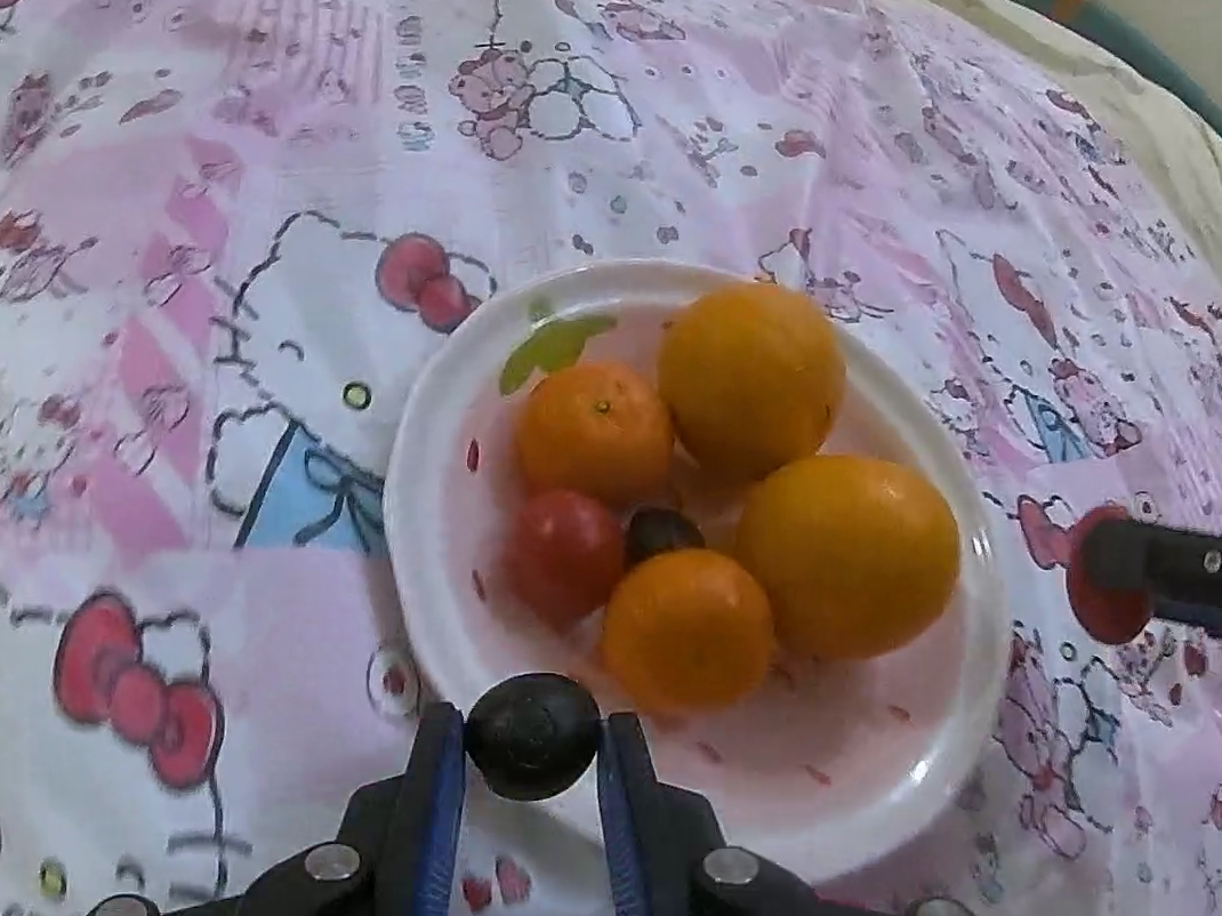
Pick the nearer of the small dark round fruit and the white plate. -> The small dark round fruit.
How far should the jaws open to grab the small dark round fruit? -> 2.4cm.
